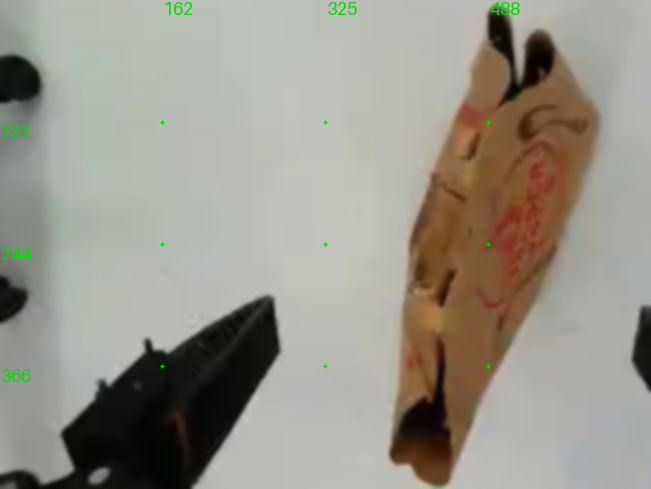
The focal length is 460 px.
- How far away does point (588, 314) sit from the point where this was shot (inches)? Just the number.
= 24.3
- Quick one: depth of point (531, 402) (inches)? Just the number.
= 26.8
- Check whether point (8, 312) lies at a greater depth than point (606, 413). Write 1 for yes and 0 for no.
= 1
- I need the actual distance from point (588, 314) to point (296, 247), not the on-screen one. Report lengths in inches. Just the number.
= 18.5
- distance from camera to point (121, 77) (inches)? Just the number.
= 32.3
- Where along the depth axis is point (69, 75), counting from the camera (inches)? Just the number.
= 33.6
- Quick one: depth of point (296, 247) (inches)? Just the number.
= 30.5
